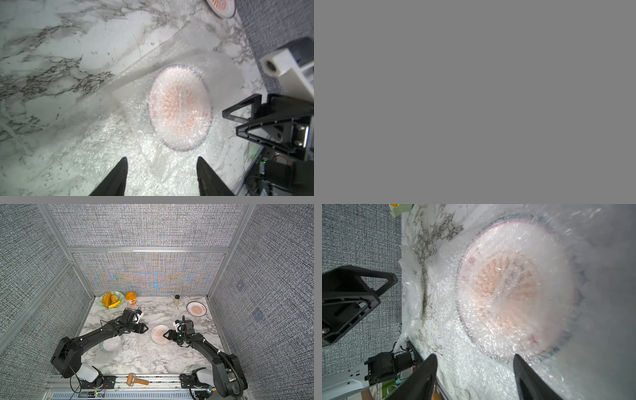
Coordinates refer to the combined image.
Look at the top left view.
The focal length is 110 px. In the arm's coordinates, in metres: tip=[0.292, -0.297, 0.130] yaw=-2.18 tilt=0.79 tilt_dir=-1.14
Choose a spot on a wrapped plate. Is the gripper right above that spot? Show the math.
Wrapped plate: at (180, 107)
Going straight down, the gripper lands at: (129, 139)
Gap right in the image ≈ 0.113 m
Gap up in the image ≈ 0.062 m
Image right, in the arm's axes = (cos(yaw), sin(yaw)) = (cos(-2.18), sin(-2.18)) = (-0.572, -0.820)
Image up, in the arm's axes = (-sin(yaw), cos(yaw)) = (0.820, -0.572)
Move = gap right × image right + gap up × image up = 0.113 × (-0.572, -0.820) + 0.062 × (0.820, -0.572) = (-0.014, -0.128) m
Goal = tip + move = (0.292, -0.297) + (-0.014, -0.128) = (0.278, -0.425) m
Length of the move = √((-0.014)² + (-0.128)²) = 0.129 m
Lined up (within 0.02 m)? 0.129 ≥ 0.02, so no
